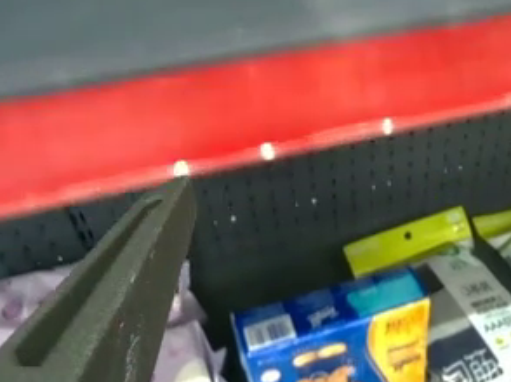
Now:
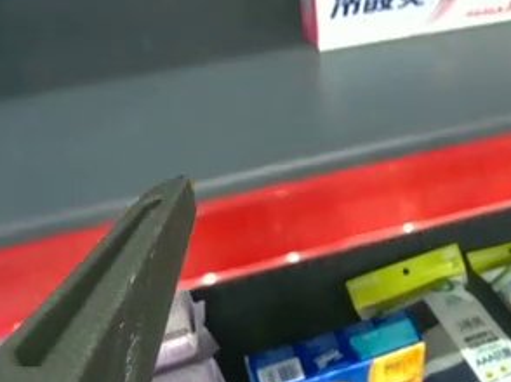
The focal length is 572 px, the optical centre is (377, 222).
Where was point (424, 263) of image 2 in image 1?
[428, 226]
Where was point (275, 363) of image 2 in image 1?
[264, 321]
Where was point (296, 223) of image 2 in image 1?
[271, 108]
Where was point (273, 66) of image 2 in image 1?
out of view
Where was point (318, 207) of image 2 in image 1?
[307, 89]
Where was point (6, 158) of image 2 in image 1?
out of view
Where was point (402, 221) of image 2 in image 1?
[407, 114]
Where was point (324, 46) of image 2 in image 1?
out of view
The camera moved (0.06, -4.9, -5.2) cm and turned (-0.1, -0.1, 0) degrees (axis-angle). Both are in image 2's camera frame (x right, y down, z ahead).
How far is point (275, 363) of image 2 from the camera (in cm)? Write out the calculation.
In image 1: (264, 321)
Lens distortion: small
Corrected for the turn = (264, 321) rotated by (0.1, 0.1, 0) degrees = (265, 320)
Parallax in y = 320 - 363 = -43 px
Pixels from centre = 320 - 222 = 98 px
Depth = (focal length * move down - pixels from centre * move ahead) / parallax = (572 * (-4.9) - 98 * (-5.2)) / (-43) = (-2802.8 - (-509.6)) / (-43) = -2293.2 / (-43) = 53.3 cm
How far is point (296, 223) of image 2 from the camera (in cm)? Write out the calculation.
In image 1: (271, 108)
Lens distortion: small
Corrected for the turn = (271, 108) rotated by (0.1, 0.1, 0) degrees = (272, 107)
Parallax in y = 107 - 223 = -116 px
Pixels from centre = 107 - 222 = -115 px
Depth = (focal length * move down - pixels from centre * move ahead) / parallax = (572 * (-4.9) - (-115) * (-5.2)) / (-116) = (-2802.8 - 598) / (-116) = -3400.8 / (-116) = 29.3 cm
